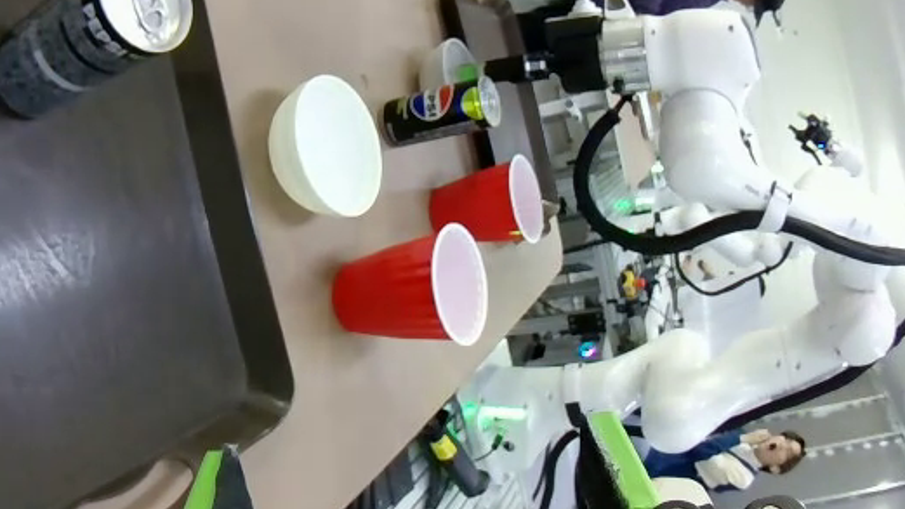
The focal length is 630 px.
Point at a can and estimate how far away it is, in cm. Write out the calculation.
Location: (462, 106)
Edge pixels: (435, 89), (446, 137)
Apparent span = √((446 - 435)² + (137 - 89)²) = 49 px
Actual span ≈ 5.0 cm
Distance = focal length · actual span / apparent span = 630 · 5.0 / 49 = 64.3 cm
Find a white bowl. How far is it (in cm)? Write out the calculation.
Location: (323, 141)
Edge pixels: (325, 75), (325, 214)
Apparent span = 214 - 75 = 139 px
Actual span ≈ 10.8 cm
Distance = focal length · actual span / apparent span = 630 · 10.8 / 139 = 48.9 cm
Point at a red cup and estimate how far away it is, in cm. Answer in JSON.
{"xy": [421, 289], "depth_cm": 45.6}
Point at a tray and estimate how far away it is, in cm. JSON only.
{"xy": [54, 322], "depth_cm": 29.9}
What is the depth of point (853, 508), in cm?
269.3
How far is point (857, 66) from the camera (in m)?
3.31
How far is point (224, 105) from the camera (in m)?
0.41
